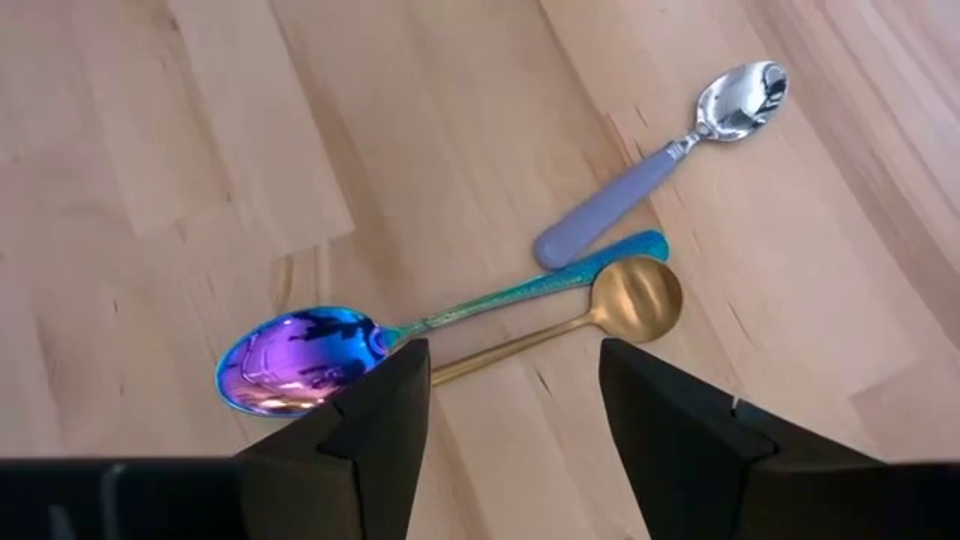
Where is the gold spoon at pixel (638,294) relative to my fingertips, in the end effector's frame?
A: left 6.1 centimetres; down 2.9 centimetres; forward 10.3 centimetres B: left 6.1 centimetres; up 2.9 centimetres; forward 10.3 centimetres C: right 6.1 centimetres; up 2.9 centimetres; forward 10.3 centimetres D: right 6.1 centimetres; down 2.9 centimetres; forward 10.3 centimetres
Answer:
D
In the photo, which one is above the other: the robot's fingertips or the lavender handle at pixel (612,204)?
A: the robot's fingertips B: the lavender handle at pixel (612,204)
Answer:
B
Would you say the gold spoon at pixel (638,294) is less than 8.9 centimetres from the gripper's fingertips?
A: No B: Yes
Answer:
A
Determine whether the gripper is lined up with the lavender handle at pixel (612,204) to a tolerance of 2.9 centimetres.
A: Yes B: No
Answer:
B
